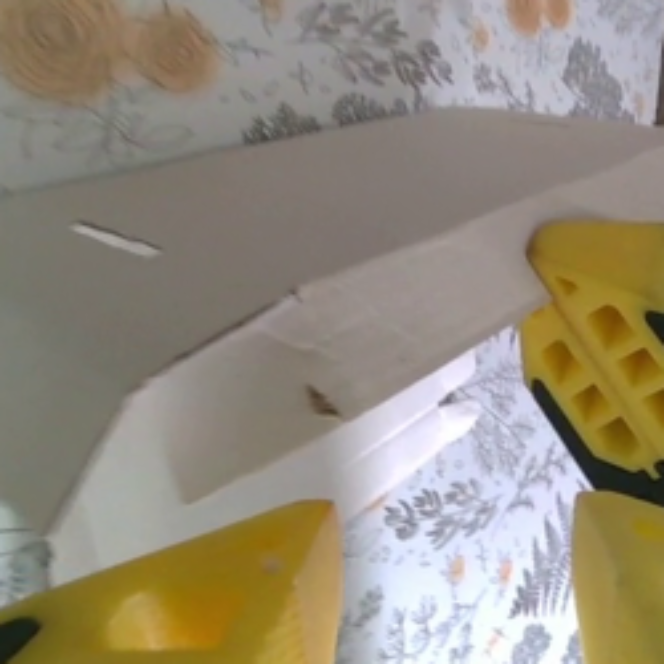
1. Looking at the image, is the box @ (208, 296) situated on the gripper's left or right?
Left
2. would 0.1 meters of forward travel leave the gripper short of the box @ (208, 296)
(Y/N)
N
